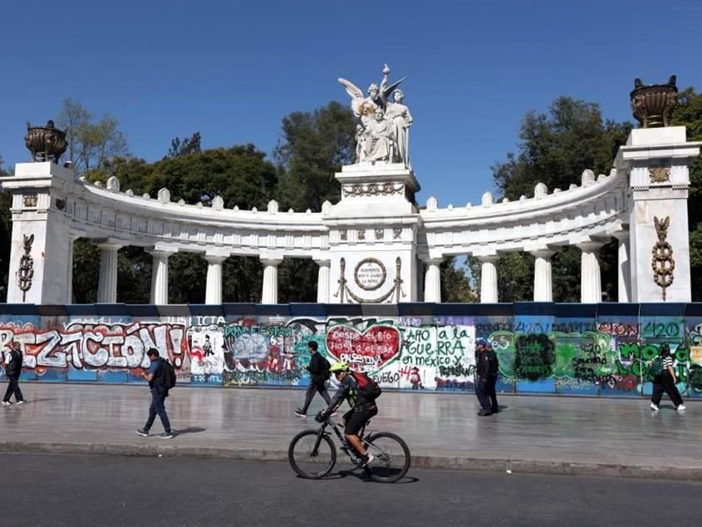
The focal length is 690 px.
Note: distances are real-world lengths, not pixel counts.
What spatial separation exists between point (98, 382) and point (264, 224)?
66.0 ft

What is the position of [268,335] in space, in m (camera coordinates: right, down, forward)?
(-3.23, 2.82, 26.93)

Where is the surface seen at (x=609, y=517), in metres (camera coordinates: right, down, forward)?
(3.28, 3.23, 8.81)

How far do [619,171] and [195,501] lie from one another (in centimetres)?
2595

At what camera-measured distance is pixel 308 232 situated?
4681 centimetres

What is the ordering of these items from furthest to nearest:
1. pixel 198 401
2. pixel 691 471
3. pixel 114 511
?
1. pixel 198 401
2. pixel 691 471
3. pixel 114 511

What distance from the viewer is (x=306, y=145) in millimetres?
65390

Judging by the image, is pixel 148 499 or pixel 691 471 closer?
pixel 148 499

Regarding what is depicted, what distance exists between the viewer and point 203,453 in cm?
1284

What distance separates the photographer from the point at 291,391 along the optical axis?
84.1 feet

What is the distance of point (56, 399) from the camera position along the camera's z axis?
71.8 ft

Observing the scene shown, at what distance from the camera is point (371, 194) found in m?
39.7

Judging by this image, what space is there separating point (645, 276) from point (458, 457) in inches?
735

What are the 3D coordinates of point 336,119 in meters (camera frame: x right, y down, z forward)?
(-1.43, -14.54, 69.44)

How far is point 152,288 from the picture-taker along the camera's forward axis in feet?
143

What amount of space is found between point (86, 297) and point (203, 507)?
188 feet

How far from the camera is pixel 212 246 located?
45669 millimetres

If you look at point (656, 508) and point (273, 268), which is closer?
point (656, 508)

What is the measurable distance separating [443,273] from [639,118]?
4523 centimetres

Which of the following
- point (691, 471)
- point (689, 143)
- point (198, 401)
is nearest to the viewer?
point (691, 471)

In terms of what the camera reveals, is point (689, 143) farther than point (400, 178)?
No

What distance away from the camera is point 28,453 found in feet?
42.7

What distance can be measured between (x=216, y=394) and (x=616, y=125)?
46389 mm
